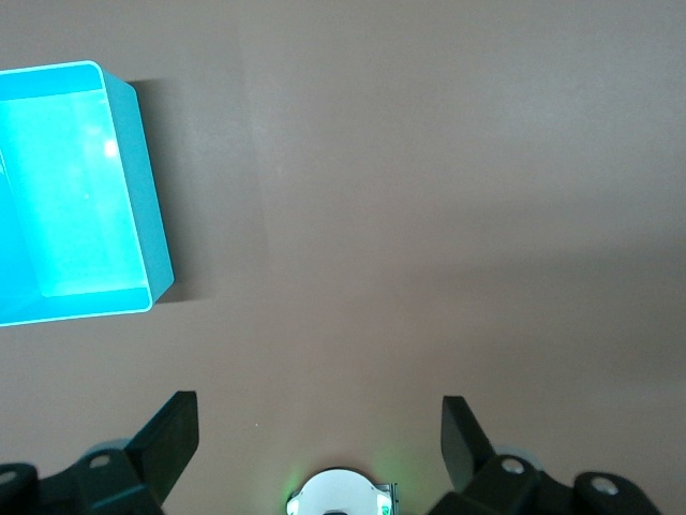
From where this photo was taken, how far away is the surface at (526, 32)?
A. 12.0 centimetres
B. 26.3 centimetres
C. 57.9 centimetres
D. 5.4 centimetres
C. 57.9 centimetres
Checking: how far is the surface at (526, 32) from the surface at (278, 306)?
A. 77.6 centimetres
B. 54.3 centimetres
B. 54.3 centimetres
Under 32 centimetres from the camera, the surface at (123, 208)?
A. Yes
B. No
B. No
